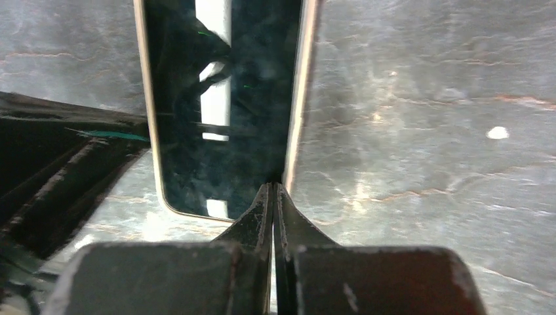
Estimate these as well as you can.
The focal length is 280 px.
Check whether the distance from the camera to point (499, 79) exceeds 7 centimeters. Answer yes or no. yes
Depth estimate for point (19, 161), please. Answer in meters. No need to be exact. 0.10 meters
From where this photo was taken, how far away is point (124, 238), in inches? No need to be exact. 8 inches
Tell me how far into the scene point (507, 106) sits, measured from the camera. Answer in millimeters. 127 millimeters
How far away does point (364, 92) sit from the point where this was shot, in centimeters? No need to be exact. 14 centimeters
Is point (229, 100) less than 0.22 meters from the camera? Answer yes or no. yes
